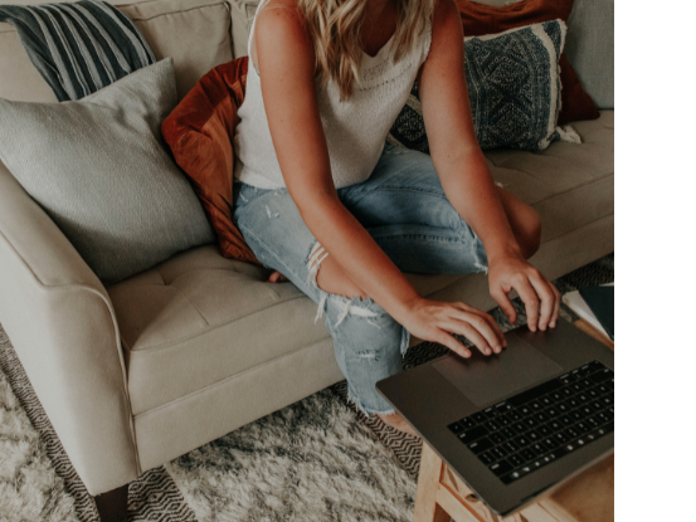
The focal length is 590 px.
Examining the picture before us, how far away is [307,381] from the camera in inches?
47.0

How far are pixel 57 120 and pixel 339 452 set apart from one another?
2.86 ft

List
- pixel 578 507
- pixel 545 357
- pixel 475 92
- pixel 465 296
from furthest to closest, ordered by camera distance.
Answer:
1. pixel 475 92
2. pixel 465 296
3. pixel 545 357
4. pixel 578 507

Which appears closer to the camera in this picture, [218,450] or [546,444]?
[546,444]

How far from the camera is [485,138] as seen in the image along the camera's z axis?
172 centimetres

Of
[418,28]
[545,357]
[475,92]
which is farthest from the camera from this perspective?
[475,92]

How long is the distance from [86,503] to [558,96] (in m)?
1.63

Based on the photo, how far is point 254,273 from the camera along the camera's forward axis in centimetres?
123

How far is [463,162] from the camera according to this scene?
114cm

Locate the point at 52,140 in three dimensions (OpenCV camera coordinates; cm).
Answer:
(-55, -23, 105)

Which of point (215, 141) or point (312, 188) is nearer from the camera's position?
point (312, 188)

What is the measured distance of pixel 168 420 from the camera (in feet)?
3.33

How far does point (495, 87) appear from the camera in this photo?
1691mm

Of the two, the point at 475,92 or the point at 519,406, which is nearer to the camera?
the point at 519,406

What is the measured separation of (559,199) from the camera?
60.6 inches

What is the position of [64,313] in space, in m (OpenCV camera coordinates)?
(-0.41, 0.08, 0.82)

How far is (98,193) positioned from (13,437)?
578 millimetres

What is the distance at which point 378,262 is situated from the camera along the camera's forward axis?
934mm

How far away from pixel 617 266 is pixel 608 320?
54 centimetres

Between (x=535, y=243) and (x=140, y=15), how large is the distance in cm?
108

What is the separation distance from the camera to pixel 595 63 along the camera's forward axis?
2.04m

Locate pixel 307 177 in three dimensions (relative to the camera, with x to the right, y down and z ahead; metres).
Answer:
(-0.07, -0.13, 0.95)

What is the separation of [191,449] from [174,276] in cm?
34
